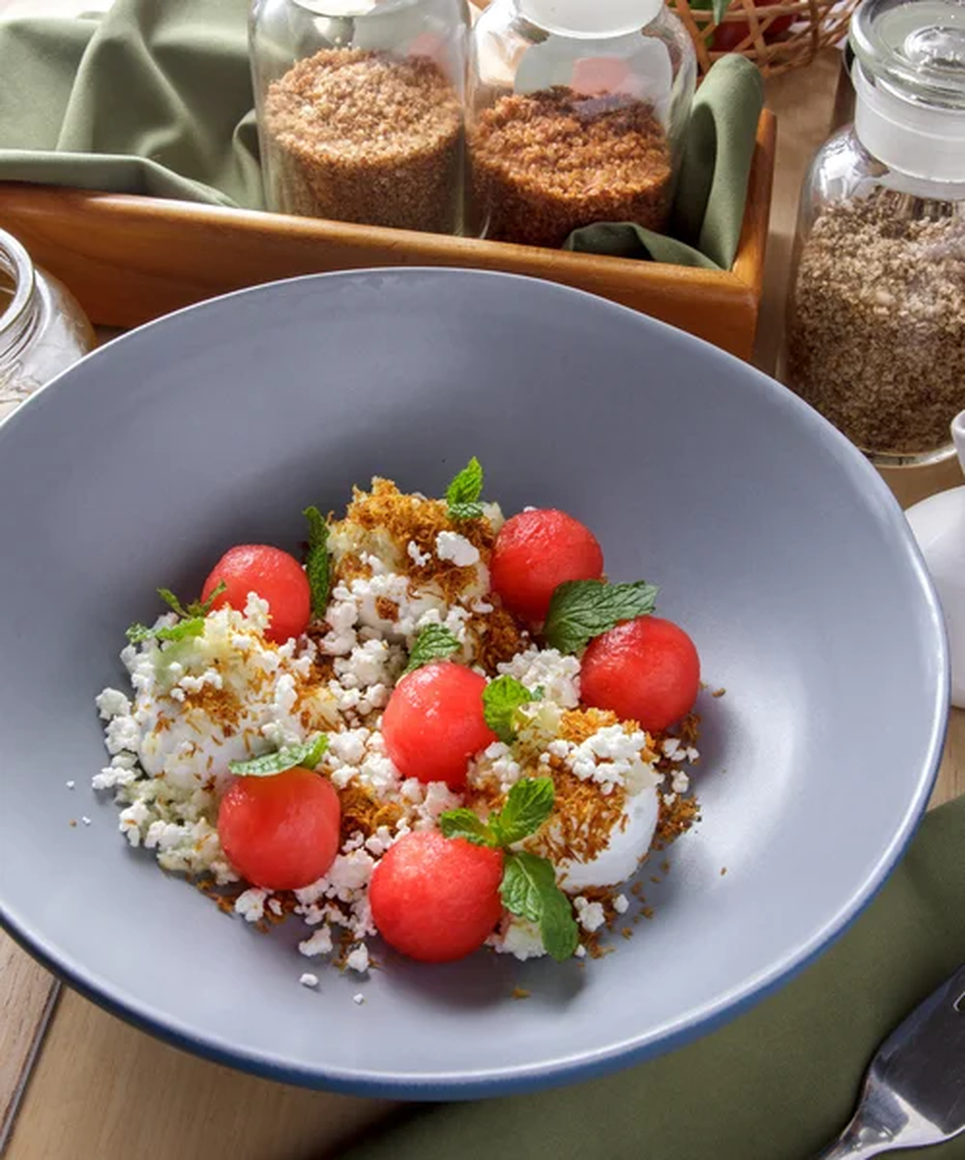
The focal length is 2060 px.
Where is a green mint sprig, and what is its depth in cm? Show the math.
Location: (521, 865)
Opposite edges: (501, 809), (567, 957)
Apparent size = sqrt((567 - 501)^2 + (957 - 809)^2) = 162 px
Real size: about 3.5 cm
Distance from the camera = focal length * real size / apparent size = 2060 * 3.5 / 162 = 44.5 cm
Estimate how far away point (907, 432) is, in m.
0.59
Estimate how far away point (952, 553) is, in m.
0.54
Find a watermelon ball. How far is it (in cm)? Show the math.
Location: (436, 896)
Opposite edges: (372, 917), (501, 876)
Apparent size = sqrt((501 - 372)^2 + (917 - 876)^2) = 135 px
Real size: about 3.0 cm
Distance from the camera = focal length * real size / apparent size = 2060 * 3.0 / 135 = 45.8 cm
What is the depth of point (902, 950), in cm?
48.2
